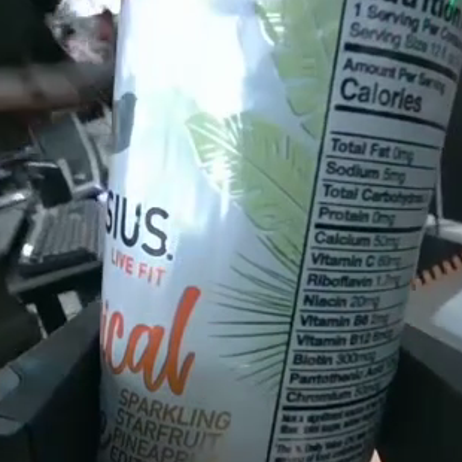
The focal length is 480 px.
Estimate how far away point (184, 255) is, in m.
0.067
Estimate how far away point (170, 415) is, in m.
0.071
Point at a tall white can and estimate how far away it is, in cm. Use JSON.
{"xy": [258, 237], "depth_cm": 6.5}
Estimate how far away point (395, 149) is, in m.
0.066
